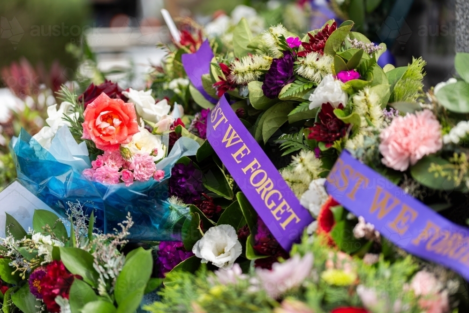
The longest side of the pink carnation at column 410, row 139 is approximately 68 mm.
Of the pair the pink carnation at column 410, row 139 and the blue cellophane wrapper, the one farther out is the blue cellophane wrapper.
The object referred to as the cluster of small pink flowers at column 122, row 169 is roughly 96 mm long.
From one end to the other, the deep purple carnation at column 278, row 75 is roughly 59 mm.
